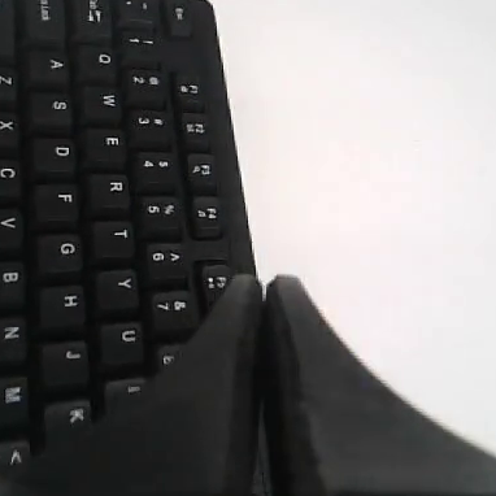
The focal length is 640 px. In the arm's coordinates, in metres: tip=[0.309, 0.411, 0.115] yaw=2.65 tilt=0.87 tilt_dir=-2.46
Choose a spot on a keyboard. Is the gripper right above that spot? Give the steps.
Keyboard: at (35, 151)
Spot straight below the gripper: (113, 401)
Error right in the image ≈ -0.036 m
Error up in the image ≈ 0.082 m
Image right, in the arm's axes = (cos(yaw), sin(yaw)) = (cos(2.65), sin(2.65)) = (-0.882, 0.472)
Image up, in the arm's axes = (-sin(yaw), cos(yaw)) = (-0.472, -0.882)
Move = error right * image right + error up * image up = -0.036 * (-0.882, 0.472) + 0.082 * (-0.472, -0.882) = (-0.007, -0.089) m
Target = tip + move = (0.309, 0.411) + (-0.007, -0.089) = (0.302, 0.322) m
Length of the move = sqrt((-0.007)^2 + (-0.089)^2) = 0.089 m
Lined up (within 0.02 m)? 0.089 >= 0.02, so no
